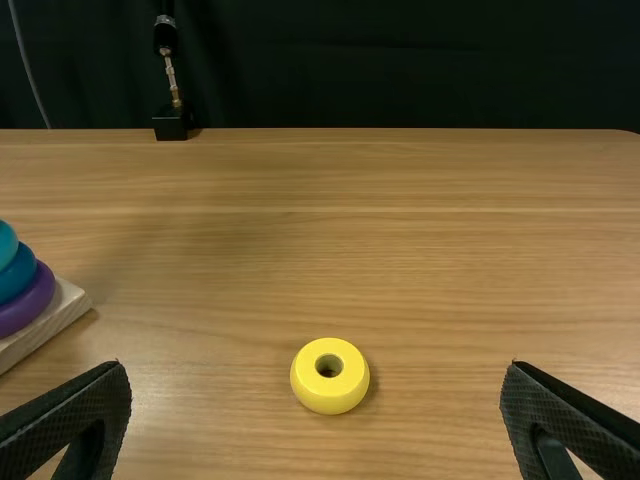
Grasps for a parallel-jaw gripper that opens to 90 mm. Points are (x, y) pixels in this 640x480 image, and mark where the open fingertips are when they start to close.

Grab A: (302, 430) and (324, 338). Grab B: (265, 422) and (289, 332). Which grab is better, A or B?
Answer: A

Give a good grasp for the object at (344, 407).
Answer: [[274, 380], [384, 385]]

